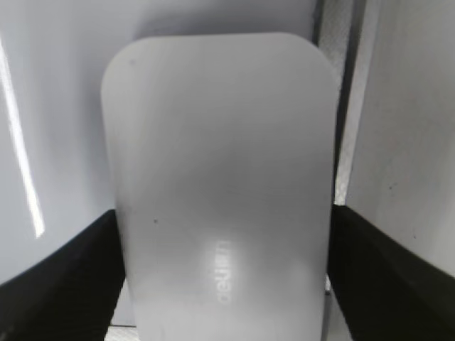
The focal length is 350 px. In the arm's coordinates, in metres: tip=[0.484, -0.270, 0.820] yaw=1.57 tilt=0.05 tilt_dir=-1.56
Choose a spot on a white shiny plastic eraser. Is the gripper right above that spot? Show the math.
White shiny plastic eraser: pixel (220, 191)
Where the gripper would land: (225, 230)
Offset right in the picture ≈ -0.001 m
Offset up in the picture ≈ 0.024 m
Picture right, in the arm's axes = (cos(yaw), sin(yaw)) = (cos(1.57), sin(1.57)) = (0.001, 1.000)
Picture up, in the arm's axes = (-sin(yaw), cos(yaw)) = (-1.000, 0.001)
Move = offset right * picture right + offset up * picture up = -0.001 * (0.001, 1.000) + 0.024 * (-1.000, 0.001) = (-0.024, -0.001) m
Goal = tip + move = (0.484, -0.270) + (-0.024, -0.001) = (0.460, -0.271) m
Distance to move = sqrt((-0.024)^2 + (-0.001)^2) = 0.024 m
Lined up (within 0.02 m)? 0.024 >= 0.02, so no
